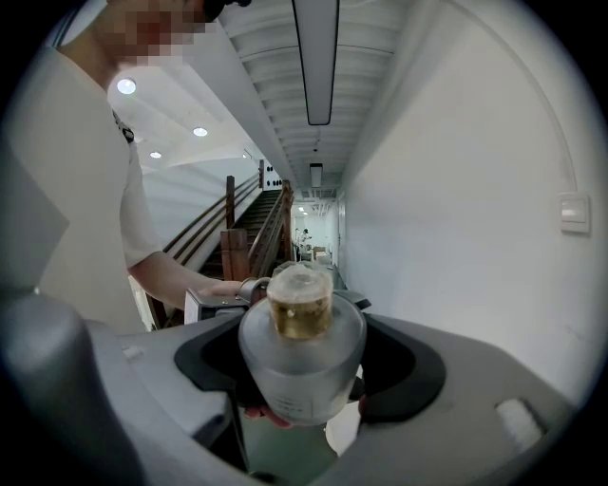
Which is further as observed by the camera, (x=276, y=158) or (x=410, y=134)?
(x=276, y=158)

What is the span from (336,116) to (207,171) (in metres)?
2.785

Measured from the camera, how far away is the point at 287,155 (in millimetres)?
2434

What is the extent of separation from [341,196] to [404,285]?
10.420 feet

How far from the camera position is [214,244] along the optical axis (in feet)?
9.173

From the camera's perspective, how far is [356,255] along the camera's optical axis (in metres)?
2.327

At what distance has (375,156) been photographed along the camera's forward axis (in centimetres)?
128.0

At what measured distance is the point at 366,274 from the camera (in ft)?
5.891

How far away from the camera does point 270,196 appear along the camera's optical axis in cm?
531.9

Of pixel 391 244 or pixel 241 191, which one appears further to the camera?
pixel 241 191

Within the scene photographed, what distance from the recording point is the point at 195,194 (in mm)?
2294

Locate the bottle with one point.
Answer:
[302,365]

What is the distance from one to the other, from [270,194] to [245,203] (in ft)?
4.135

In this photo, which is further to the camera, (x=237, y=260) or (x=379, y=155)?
(x=379, y=155)

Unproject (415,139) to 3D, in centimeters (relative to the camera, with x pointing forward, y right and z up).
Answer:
(62.6, 67.5, 62.3)

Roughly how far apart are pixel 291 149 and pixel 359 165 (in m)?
1.189

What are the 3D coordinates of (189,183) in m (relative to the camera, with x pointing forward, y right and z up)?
(2.123, -2.098, 1.070)

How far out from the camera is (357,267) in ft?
7.432
